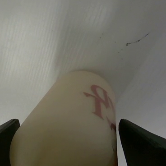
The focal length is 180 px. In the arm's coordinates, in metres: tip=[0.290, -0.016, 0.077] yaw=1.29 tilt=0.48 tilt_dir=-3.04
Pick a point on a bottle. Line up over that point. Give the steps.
Bottle: at (68, 139)
Spot straight below the gripper: (68, 123)
Offset right in the image ≈ 0.010 m
Offset up in the image ≈ 0.020 m, after correcting for the viewing angle (in raw pixels, the point is below the landing spot)
Image right, in the arm's axes = (cos(yaw), sin(yaw)) = (cos(1.29), sin(1.29)) = (0.277, 0.961)
Image up, in the arm's axes = (-sin(yaw), cos(yaw)) = (-0.961, 0.277)
Move = offset right * image right + offset up * image up = 0.010 * (0.277, 0.961) + 0.020 * (-0.961, 0.277) = (-0.016, 0.015) m
Target = tip + move = (0.290, -0.016) + (-0.016, 0.015) = (0.274, -0.001) m
Distance to move = sqrt((-0.016)^2 + 0.015^2) = 0.022 m
Lined up before the move (within 0.02 m)? 0.022 >= 0.02, so no
